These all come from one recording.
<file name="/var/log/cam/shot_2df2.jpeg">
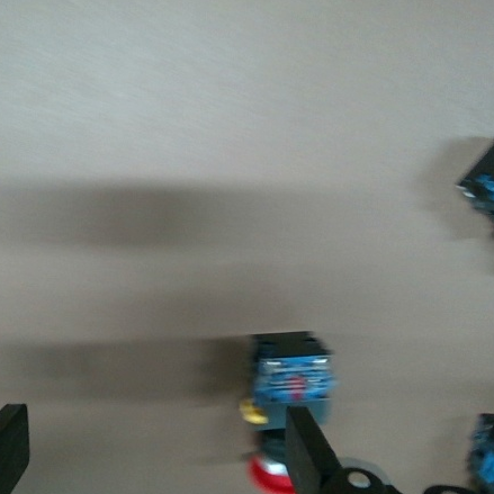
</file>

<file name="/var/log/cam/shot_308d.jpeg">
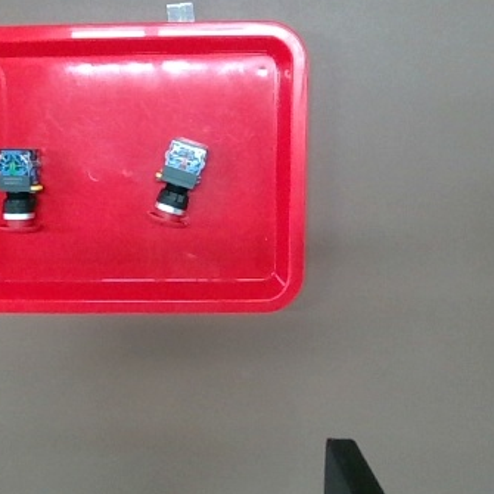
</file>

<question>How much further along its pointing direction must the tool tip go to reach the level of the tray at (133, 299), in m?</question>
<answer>0.380 m more.</answer>
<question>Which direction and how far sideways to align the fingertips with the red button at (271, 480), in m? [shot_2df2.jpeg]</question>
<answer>Just about 0.054 m right.</answer>
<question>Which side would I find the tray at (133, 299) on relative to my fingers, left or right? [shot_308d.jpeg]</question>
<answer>Should be left.</answer>
